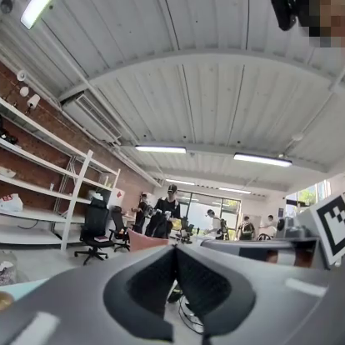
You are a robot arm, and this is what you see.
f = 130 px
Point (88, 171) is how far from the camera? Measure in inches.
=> Roughly 111.6 inches.
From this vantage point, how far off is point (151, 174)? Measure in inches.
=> That's 200.8 inches.
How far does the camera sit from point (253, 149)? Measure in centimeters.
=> Point (253, 149) sits about 245.8 centimeters away.
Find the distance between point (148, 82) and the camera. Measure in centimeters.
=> I'd say 162.5 centimeters.
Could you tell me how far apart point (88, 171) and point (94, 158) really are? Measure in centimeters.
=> I'd say 36.9 centimeters.
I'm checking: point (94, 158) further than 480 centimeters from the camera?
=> nope
